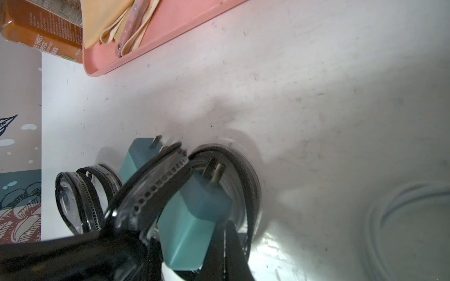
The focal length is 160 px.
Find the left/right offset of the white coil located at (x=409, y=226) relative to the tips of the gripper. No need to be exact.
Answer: right 87 millimeters
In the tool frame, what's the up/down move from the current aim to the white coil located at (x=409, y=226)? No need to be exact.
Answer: up 21 millimeters
